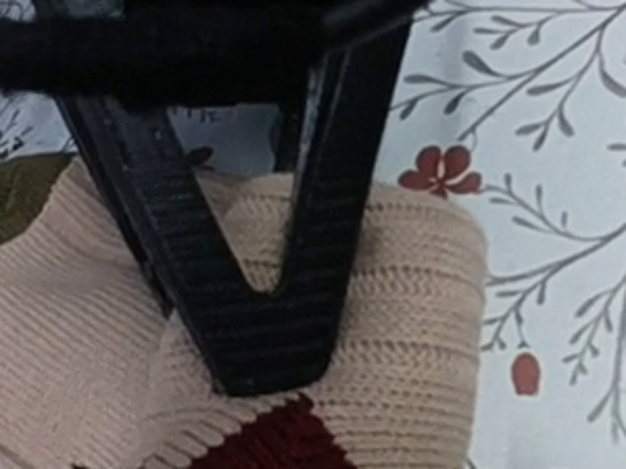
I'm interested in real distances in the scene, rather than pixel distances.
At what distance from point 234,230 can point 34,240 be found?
2.53 inches

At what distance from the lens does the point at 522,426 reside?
120 millimetres

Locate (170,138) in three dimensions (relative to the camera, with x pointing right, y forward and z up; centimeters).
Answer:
(-2.1, 10.2, 1.4)

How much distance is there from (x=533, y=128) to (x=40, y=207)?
11.5cm

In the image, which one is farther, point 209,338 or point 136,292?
point 136,292

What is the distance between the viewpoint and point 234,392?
0.334 ft

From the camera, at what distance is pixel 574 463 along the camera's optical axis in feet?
0.372

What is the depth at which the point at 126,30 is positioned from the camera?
6.1cm

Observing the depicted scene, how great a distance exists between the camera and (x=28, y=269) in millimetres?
150

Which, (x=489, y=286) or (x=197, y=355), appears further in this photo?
(x=489, y=286)

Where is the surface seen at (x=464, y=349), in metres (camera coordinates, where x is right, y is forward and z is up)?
(0.025, 0.114, -0.019)

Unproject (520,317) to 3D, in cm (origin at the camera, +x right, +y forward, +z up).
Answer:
(3.9, 13.1, -1.6)

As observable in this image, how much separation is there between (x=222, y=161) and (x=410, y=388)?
0.287 feet

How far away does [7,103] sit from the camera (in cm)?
21.6

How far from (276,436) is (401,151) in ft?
0.270

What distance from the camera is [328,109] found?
0.109m

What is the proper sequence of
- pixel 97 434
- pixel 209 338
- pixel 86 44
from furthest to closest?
pixel 97 434 → pixel 209 338 → pixel 86 44

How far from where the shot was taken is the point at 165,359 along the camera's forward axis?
11.5cm

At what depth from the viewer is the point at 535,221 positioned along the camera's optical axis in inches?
5.54

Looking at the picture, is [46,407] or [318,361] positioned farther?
[46,407]

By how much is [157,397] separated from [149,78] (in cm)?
6.4

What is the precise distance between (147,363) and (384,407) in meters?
0.052

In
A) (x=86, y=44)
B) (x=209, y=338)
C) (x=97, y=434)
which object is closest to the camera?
(x=86, y=44)
